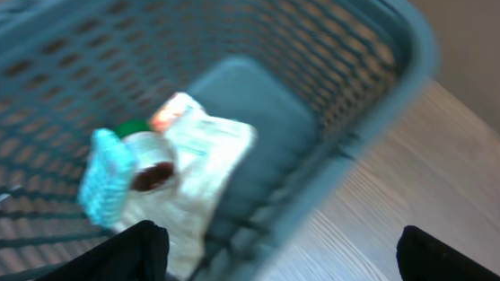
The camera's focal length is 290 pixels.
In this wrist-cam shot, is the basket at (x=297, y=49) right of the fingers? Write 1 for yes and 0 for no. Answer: 1
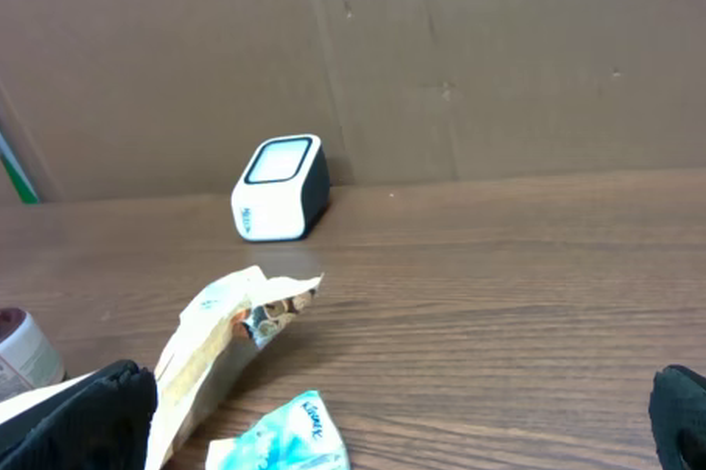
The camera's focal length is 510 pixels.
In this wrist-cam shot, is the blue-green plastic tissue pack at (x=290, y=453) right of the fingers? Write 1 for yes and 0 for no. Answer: 0
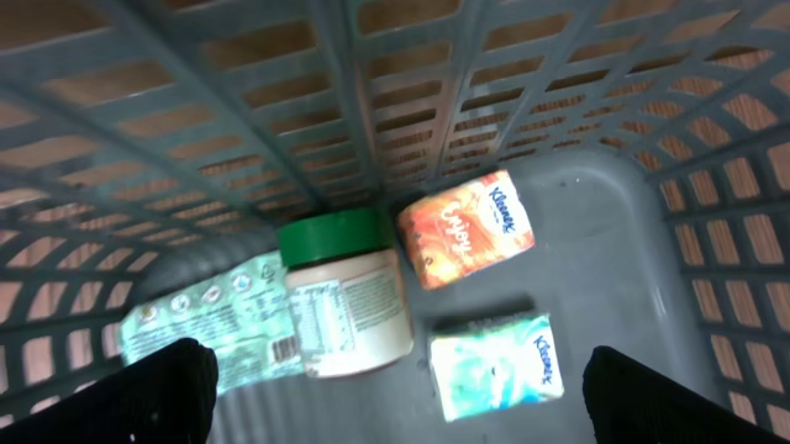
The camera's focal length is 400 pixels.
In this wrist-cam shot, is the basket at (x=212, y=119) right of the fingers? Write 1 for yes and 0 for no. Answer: 0
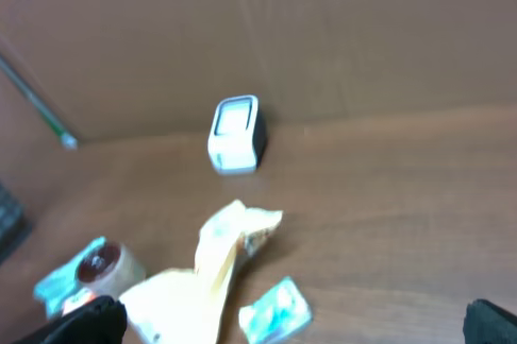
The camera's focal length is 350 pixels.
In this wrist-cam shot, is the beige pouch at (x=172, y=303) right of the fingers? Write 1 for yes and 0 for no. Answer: 0
